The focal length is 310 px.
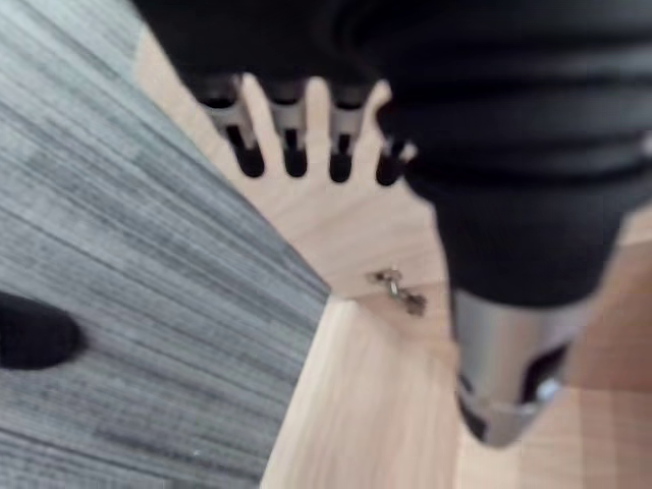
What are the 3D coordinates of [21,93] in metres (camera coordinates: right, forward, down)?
(-0.367, 0.354, -0.183)

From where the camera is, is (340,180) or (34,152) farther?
(34,152)

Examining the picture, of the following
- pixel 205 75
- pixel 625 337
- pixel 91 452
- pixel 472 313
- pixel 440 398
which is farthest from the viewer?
pixel 440 398

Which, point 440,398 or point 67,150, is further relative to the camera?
point 440,398

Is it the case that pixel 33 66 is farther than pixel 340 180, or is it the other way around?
pixel 33 66

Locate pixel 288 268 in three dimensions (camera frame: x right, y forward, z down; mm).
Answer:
(-80, 524, 30)

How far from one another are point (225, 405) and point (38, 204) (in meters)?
0.326

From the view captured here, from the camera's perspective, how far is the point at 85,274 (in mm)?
353

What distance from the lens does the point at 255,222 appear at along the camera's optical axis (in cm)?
50.5

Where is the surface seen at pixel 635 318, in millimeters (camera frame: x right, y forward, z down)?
(313, 321, 72)

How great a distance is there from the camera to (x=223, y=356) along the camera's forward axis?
0.426m

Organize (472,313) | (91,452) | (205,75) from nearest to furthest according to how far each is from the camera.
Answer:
(472,313), (205,75), (91,452)

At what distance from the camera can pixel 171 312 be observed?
399mm

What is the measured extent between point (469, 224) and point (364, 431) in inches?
19.87

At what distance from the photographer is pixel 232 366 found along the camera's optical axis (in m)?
0.431

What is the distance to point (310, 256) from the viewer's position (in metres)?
0.472

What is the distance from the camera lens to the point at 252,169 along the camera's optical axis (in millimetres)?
176

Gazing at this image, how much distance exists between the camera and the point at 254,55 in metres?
0.063

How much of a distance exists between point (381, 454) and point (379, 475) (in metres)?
0.027

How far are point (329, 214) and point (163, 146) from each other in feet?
0.871

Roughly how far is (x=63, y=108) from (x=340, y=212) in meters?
0.364

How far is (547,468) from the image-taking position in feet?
1.582

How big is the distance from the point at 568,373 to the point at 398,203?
420 mm
